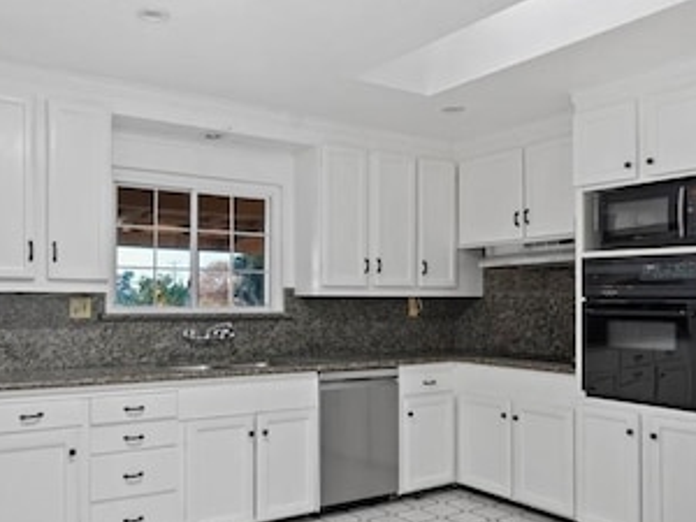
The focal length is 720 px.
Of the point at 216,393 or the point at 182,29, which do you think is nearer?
the point at 182,29

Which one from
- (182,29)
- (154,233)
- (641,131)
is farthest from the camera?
(154,233)

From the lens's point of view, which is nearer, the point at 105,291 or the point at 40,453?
the point at 40,453

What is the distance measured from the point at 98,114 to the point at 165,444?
5.62ft

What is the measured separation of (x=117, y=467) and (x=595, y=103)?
3.03 meters

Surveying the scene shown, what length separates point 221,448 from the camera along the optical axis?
373 cm

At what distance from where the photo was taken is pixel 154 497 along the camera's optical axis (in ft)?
11.4

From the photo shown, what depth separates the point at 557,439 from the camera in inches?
157

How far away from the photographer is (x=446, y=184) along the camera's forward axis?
16.7ft

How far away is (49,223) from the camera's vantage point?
3.49 metres

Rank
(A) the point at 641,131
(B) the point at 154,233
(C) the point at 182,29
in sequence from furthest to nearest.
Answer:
(B) the point at 154,233, (A) the point at 641,131, (C) the point at 182,29

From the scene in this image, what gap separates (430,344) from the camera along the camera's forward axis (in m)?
5.34

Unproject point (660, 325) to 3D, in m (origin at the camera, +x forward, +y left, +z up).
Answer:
(3.51, -1.48, -0.31)

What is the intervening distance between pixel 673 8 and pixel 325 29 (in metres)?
1.34

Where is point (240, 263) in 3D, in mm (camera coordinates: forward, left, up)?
(4667, 714, -17)

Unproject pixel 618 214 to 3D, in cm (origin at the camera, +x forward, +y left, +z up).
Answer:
(375, -137, 23)

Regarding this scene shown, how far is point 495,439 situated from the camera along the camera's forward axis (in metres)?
4.36

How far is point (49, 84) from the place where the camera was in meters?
3.49

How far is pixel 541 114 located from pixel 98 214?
8.59 feet

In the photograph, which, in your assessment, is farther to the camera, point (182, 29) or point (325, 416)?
point (325, 416)

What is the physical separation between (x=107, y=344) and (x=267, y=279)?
1.19 metres

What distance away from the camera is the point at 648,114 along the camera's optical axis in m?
3.59

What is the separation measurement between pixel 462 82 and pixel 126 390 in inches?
90.2
